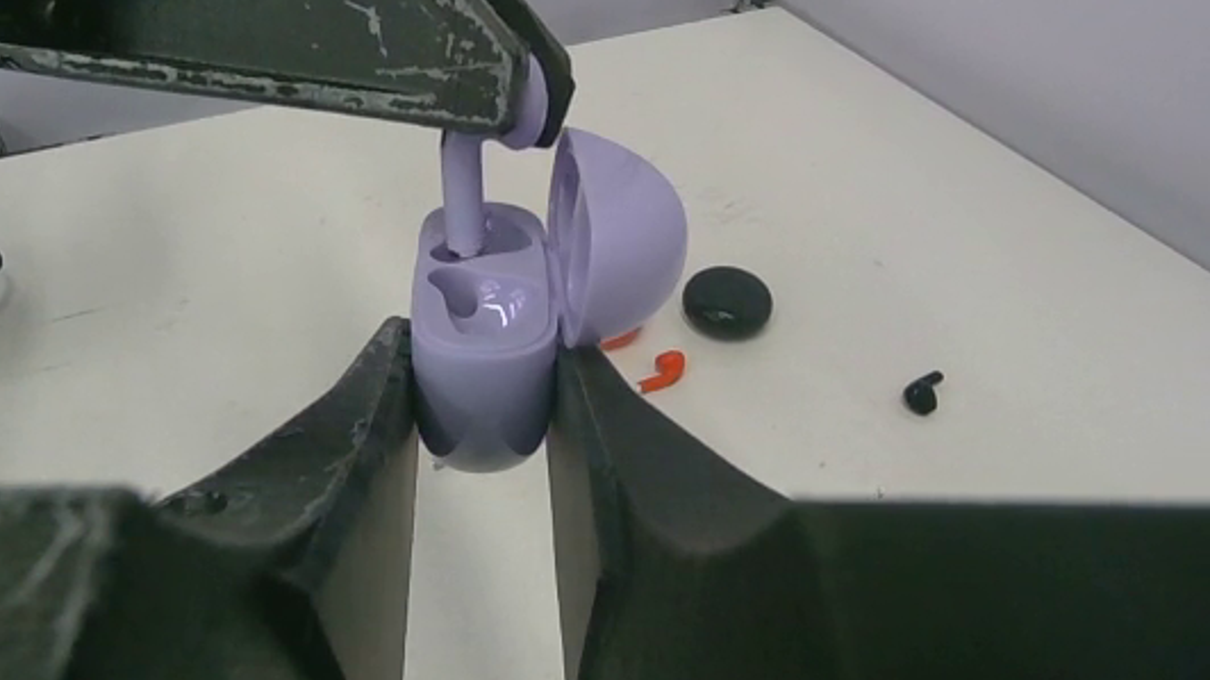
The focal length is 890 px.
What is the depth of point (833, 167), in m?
0.622
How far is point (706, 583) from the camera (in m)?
0.045
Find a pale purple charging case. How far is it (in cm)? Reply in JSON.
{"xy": [574, 283], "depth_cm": 12.2}
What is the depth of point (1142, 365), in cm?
46.5
